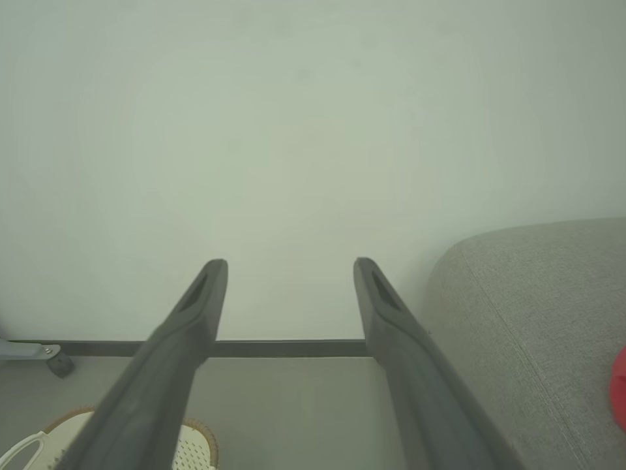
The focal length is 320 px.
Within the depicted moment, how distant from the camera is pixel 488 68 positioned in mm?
437

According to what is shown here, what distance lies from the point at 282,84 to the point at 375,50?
0.437ft

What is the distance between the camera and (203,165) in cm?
54.3

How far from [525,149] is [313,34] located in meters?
0.340

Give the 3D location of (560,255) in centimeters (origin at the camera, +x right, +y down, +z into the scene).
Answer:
(28.0, 2.3, 36.3)

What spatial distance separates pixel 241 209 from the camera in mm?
572

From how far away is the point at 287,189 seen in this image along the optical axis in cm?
54.7

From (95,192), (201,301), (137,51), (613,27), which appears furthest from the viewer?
(95,192)

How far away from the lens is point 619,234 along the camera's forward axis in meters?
0.384

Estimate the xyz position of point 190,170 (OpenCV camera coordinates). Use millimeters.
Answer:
(-207, -109, 548)

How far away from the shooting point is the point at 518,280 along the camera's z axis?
1.145 ft

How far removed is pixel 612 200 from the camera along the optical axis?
0.494 m

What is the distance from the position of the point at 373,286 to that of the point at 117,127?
582 mm

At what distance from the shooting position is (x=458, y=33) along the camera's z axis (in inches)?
16.71

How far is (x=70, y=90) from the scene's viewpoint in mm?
505

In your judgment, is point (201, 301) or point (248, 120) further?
point (248, 120)

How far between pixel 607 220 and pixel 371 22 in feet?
1.375

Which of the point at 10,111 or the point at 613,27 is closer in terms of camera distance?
the point at 613,27

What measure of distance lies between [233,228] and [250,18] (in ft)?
1.050

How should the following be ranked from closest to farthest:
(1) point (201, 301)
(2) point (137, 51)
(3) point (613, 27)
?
(1) point (201, 301), (3) point (613, 27), (2) point (137, 51)

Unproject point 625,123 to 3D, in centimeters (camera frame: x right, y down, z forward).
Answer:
(42.8, -15.3, 44.3)

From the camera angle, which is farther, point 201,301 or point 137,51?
point 137,51

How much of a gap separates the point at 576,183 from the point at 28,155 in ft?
3.007
